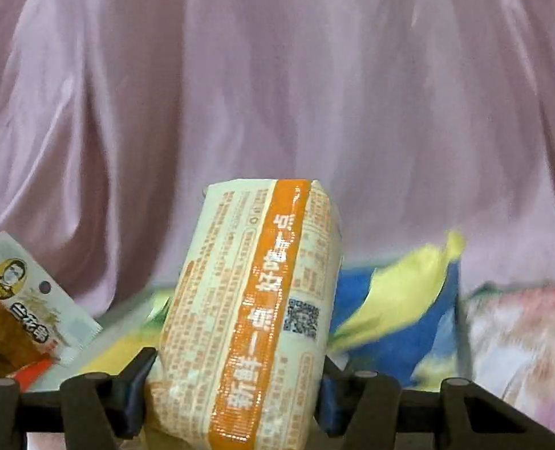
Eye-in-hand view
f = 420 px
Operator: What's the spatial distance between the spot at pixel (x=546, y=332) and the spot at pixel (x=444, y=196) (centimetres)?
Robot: 27
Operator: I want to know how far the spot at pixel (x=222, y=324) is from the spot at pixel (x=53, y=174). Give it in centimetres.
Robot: 42
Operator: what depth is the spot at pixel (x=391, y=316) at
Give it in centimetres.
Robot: 35
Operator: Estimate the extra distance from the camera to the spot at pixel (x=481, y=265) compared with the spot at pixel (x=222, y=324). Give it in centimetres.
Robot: 36
